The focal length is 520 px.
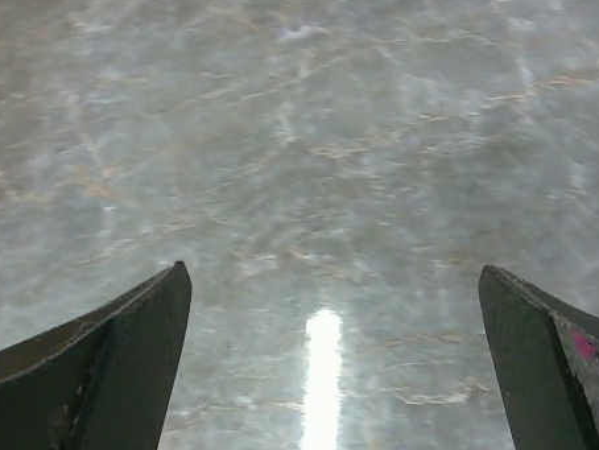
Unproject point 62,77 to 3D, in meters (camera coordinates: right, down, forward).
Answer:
(-0.187, -0.117, 0.418)

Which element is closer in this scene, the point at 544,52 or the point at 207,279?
the point at 544,52

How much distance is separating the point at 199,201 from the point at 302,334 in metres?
0.113

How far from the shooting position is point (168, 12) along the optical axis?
387 mm

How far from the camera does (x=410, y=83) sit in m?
0.303

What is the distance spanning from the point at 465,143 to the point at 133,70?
0.250 meters

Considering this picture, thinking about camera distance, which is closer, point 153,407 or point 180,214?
point 153,407

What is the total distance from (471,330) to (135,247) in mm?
226

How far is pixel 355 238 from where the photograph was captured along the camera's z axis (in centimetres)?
30.0

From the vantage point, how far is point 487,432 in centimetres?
25.6

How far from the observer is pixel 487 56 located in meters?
0.287

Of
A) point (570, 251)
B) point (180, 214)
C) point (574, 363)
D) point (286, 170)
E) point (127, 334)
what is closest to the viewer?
point (574, 363)

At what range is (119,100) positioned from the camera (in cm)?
39.0

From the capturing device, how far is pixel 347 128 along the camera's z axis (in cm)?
31.4

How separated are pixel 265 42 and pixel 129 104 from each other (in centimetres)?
11.3

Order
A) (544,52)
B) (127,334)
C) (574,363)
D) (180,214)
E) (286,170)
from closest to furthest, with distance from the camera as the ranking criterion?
(574,363)
(127,334)
(544,52)
(286,170)
(180,214)

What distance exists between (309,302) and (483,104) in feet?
0.498

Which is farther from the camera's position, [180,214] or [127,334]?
[180,214]

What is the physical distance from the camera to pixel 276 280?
0.315 m

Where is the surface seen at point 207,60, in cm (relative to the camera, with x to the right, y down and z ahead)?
(-6.4, -11.6, 36.4)

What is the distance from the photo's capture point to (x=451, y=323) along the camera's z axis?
10.68 inches

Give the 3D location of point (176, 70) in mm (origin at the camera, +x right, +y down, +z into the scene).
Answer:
(-88, -111, 374)

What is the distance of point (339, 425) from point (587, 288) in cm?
15.0
